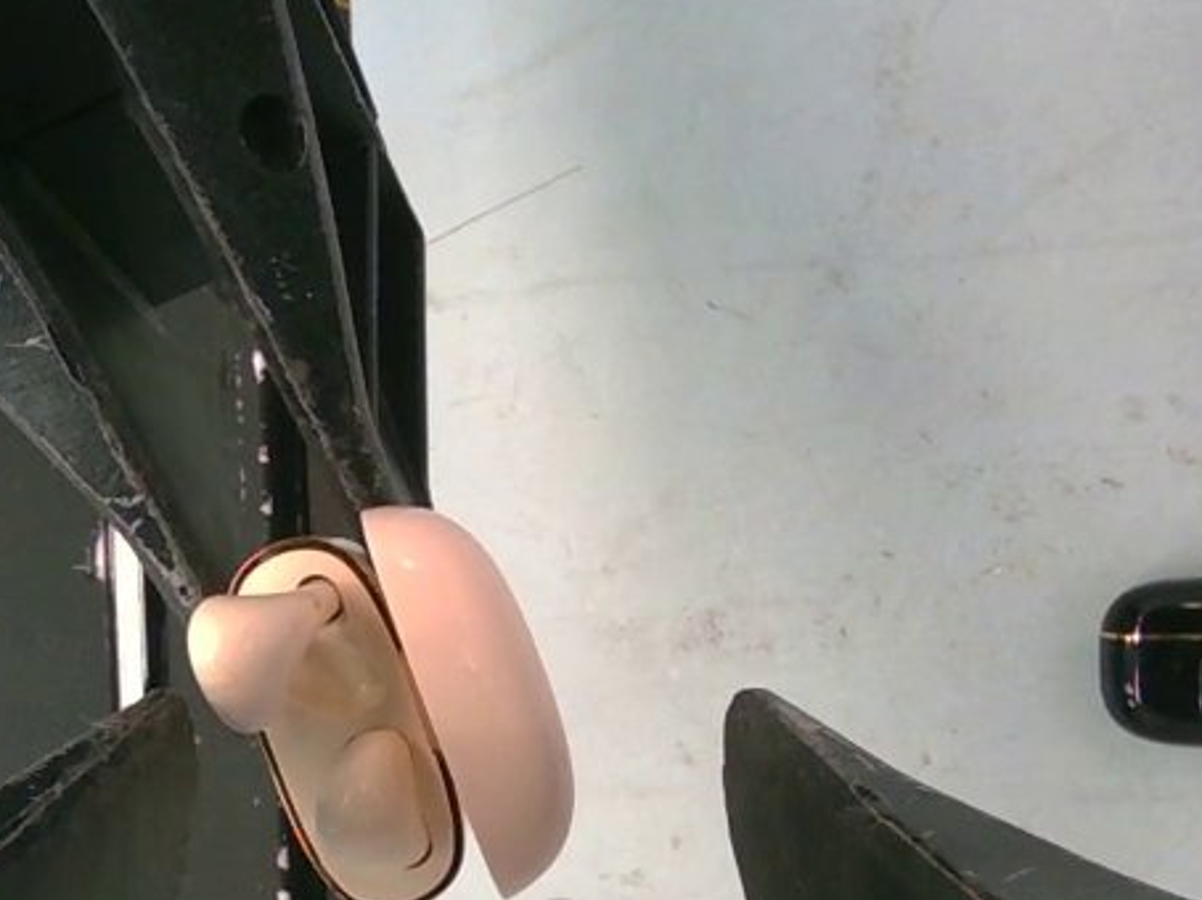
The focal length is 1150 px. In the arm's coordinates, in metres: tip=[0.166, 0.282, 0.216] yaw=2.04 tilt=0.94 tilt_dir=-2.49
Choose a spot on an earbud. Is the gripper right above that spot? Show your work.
Earbud: pixel (250, 633)
Spot straight below the gripper: (454, 712)
Error right in the image ≈ -0.021 m
Error up in the image ≈ 0.011 m
Image right, in the arm's axes = (cos(yaw), sin(yaw)) = (cos(2.04), sin(2.04)) = (-0.452, 0.892)
Image up, in the arm's axes = (-sin(yaw), cos(yaw)) = (-0.892, -0.452)
Move = error right * image right + error up * image up = -0.021 * (-0.452, 0.892) + 0.011 * (-0.892, -0.452) = (0.000, -0.024) m
Goal = tip + move = (0.166, 0.282) + (0.000, -0.024) = (0.166, 0.258) m
Distance to move = sqrt(0.000^2 + (-0.024)^2) = 0.024 m
Lined up (within 0.02 m)? 0.024 >= 0.02, so no
